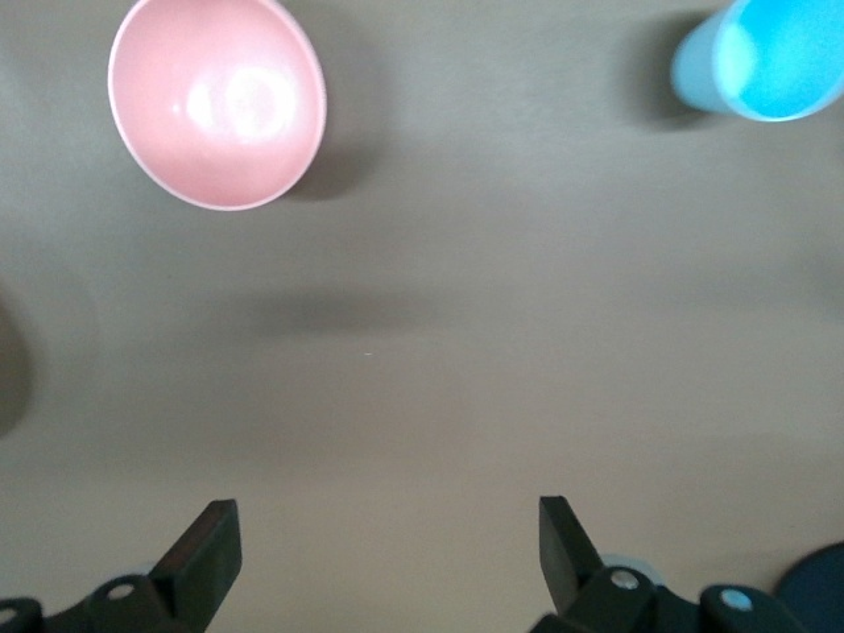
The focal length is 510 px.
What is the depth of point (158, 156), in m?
0.350
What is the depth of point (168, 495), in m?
0.492
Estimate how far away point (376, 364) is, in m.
0.436
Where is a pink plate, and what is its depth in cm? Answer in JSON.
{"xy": [218, 86], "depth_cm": 35.8}
